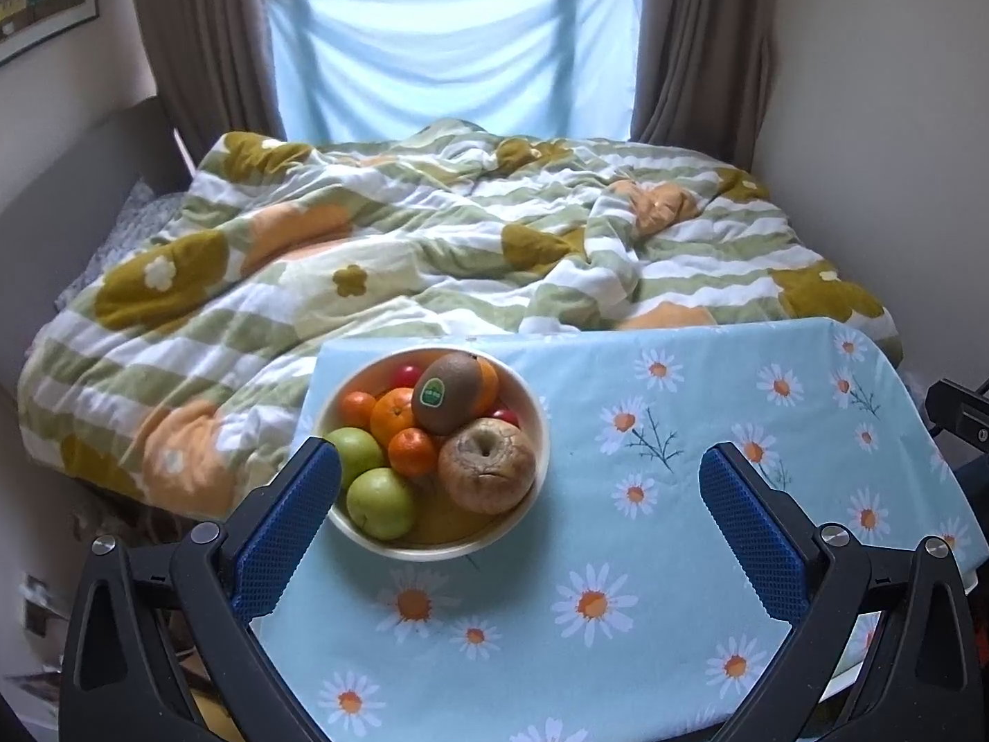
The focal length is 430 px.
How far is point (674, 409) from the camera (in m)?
0.391
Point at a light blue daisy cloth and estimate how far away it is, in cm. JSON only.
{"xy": [611, 626], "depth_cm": 25.1}
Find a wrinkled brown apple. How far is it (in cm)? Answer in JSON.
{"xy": [488, 464], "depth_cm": 27.7}
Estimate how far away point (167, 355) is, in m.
0.587
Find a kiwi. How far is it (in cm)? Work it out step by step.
Position in the image: (457, 389)
Endpoints: (434, 361), (470, 421)
Span in pixels = sqrt((470 - 434)**2 + (421 - 361)**2) = 70 px
Actual span ~ 5.2 cm
Distance from the camera = focal length * actual span / span in pixels = 430 * 5.2 / 70 = 31.9 cm
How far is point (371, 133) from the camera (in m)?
1.422
